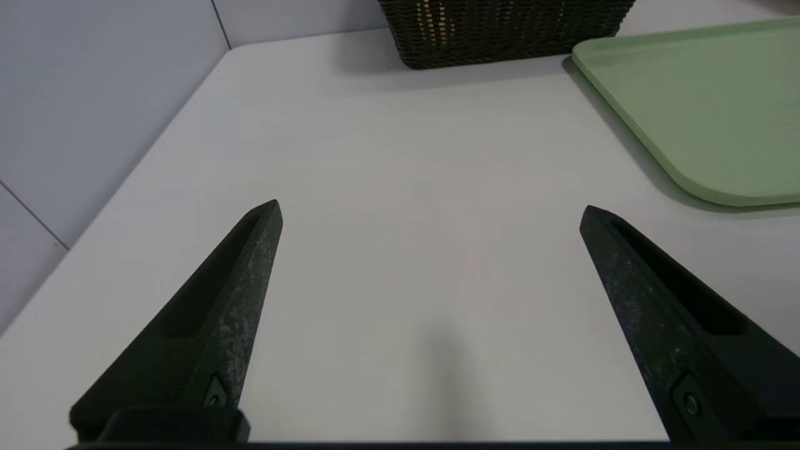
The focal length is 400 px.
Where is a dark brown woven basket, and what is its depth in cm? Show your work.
Location: (451, 32)
Opposite edges: (392, 34), (614, 34)
Size in the image = 614 - 392 = 222 px
True size ≈ 23.9 cm
Distance from the camera = focal length * true size / size in the image = 400 * 23.9 / 222 = 43.1 cm
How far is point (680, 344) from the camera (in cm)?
7.9
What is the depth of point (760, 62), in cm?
37.1
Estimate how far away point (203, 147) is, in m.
0.379
